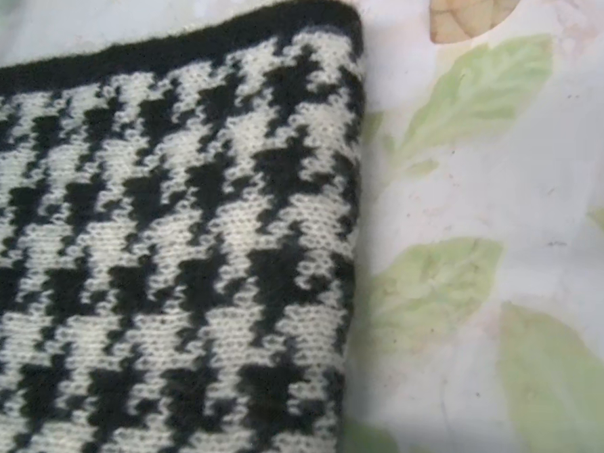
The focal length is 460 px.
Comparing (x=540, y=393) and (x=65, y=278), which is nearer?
(x=540, y=393)

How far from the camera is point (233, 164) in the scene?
5.25 inches

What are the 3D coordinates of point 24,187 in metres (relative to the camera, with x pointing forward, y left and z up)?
(0.154, 0.089, 0.010)

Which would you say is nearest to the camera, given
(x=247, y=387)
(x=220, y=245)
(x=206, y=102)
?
(x=247, y=387)

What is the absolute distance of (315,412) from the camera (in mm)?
97

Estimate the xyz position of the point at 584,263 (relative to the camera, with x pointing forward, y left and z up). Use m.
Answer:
(0.119, -0.075, -0.010)

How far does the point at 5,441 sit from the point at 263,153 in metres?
0.10

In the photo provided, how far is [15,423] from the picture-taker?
0.12m

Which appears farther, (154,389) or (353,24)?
(353,24)

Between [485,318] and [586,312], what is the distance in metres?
0.03

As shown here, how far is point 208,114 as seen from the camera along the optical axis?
14.6 centimetres

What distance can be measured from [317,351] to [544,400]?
5.8 cm

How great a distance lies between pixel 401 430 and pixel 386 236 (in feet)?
0.17

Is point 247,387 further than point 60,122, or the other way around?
point 60,122

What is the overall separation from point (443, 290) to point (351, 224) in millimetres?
32

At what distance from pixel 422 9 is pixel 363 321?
0.11 metres

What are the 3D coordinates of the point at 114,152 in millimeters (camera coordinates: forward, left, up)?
(150, 58, 20)

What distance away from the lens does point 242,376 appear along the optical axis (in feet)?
0.34

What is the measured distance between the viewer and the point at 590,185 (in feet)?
0.42

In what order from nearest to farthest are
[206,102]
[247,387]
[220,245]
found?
1. [247,387]
2. [220,245]
3. [206,102]

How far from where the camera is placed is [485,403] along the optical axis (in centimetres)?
10.9

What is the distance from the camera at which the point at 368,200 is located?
145 millimetres

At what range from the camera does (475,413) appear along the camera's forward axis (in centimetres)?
10.9
